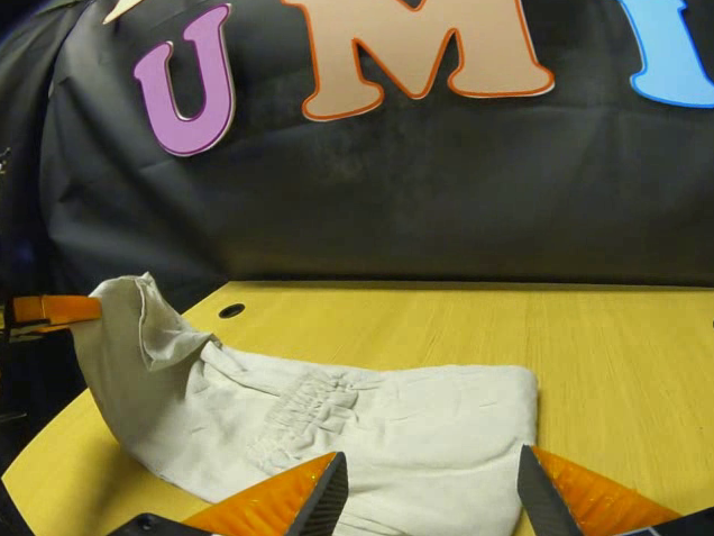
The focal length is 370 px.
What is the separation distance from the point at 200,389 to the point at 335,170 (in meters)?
0.415

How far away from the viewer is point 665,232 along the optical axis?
1.305ft

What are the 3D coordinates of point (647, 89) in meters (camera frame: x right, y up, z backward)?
(0.364, 0.299, -0.311)

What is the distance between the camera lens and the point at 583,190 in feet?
1.418

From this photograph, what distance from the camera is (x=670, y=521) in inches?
1.64

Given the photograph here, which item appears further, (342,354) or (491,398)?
(342,354)

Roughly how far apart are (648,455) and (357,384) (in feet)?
1.010

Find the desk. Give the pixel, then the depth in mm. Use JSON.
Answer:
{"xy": [661, 390], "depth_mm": 260}

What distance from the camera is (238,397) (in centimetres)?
41.4

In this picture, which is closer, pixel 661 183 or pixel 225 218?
pixel 661 183

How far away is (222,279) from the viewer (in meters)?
0.821

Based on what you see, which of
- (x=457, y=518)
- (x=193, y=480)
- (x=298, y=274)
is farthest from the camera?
(x=298, y=274)

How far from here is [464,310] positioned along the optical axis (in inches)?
20.83

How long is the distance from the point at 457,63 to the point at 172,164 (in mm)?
571

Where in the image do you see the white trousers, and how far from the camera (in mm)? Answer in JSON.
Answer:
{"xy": [336, 435], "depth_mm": 305}

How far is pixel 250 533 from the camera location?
0.074m

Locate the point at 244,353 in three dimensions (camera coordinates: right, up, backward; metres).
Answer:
(-0.170, -0.136, -0.500)

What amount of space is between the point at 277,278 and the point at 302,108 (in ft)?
1.327

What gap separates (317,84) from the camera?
0.482 metres
